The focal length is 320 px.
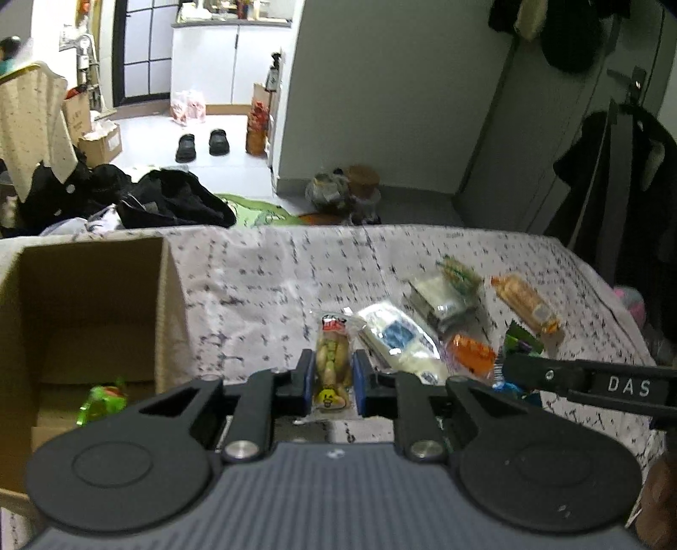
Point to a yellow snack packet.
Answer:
(334, 364)

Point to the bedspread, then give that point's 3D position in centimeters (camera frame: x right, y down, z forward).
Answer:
[262, 275], at (-8.4, 0.1, 34.2)

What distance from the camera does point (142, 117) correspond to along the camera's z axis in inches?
76.46

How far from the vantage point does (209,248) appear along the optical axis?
352mm

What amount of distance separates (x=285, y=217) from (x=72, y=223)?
33.10 inches

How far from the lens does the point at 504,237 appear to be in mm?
487

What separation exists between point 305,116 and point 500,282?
1.057m

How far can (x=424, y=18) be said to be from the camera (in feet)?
2.954

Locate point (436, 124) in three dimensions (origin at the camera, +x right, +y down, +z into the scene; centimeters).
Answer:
(44.0, -68.1, 126.5)

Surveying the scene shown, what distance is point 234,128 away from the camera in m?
1.851

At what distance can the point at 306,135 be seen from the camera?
1200 millimetres

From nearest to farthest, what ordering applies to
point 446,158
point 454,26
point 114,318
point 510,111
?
1. point 114,318
2. point 454,26
3. point 510,111
4. point 446,158

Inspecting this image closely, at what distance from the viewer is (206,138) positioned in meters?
1.687

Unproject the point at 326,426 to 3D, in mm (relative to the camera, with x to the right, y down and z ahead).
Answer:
(-10, 121, 232)

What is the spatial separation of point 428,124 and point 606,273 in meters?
1.079

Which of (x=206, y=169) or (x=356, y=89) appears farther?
(x=206, y=169)

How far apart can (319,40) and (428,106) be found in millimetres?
545

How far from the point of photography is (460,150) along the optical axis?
1377 millimetres

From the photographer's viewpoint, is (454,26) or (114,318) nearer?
(114,318)
